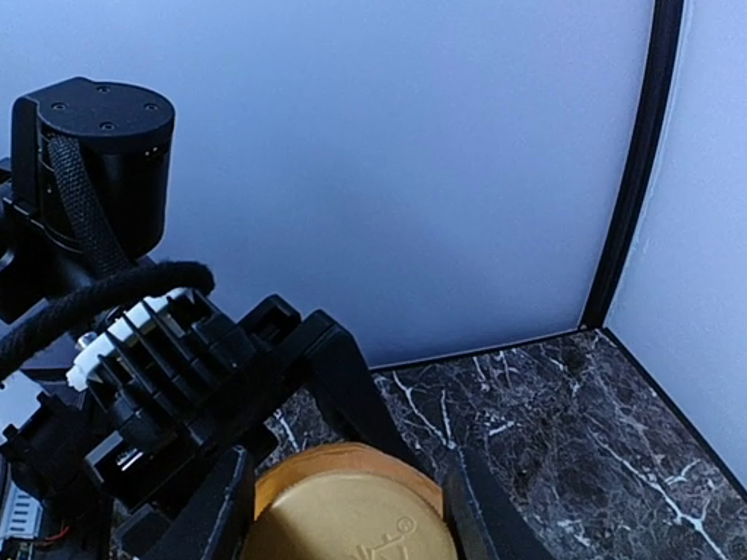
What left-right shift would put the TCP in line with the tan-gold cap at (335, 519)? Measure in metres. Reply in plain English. For the tan-gold cap at (335, 519): 0.003 meters to the left.
